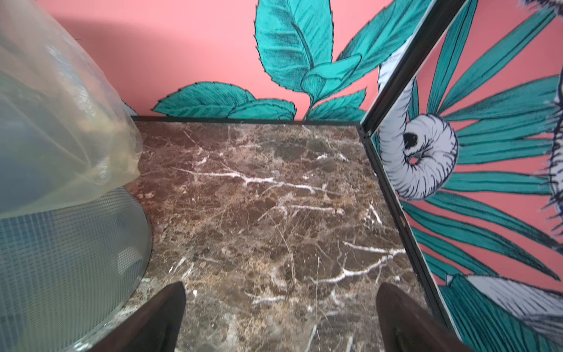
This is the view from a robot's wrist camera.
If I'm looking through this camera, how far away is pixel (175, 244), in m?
0.310
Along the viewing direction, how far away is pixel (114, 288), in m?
0.235
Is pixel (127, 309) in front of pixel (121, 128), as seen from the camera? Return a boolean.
False
